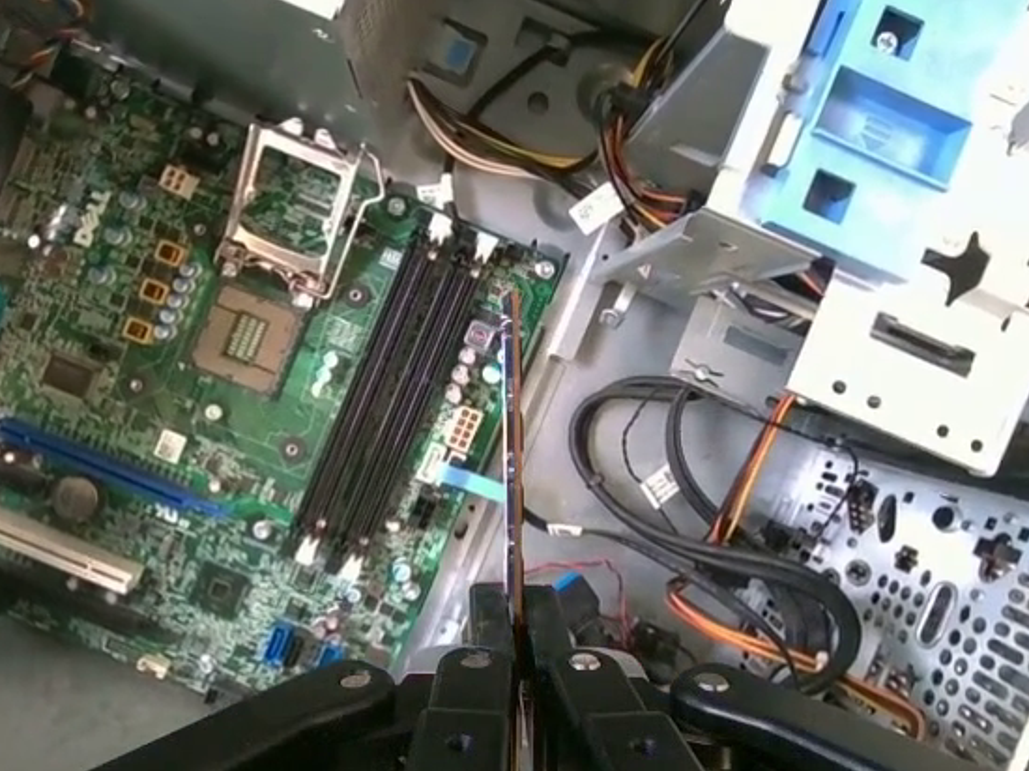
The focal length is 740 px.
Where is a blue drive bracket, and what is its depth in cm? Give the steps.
Location: (884, 100)
Endpoints: (804, 62), (970, 134)
Apparent size = sqrt((970 - 804)^2 + (134 - 62)^2) = 181 px
Real size: about 4.4 cm
Depth = focal length * real size / apparent size = 740 * 4.4 / 181 = 18.0 cm
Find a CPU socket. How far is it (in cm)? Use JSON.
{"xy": [290, 203], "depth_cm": 32.9}
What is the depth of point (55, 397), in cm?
32.9
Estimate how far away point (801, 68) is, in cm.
18.6
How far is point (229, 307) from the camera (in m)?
0.327
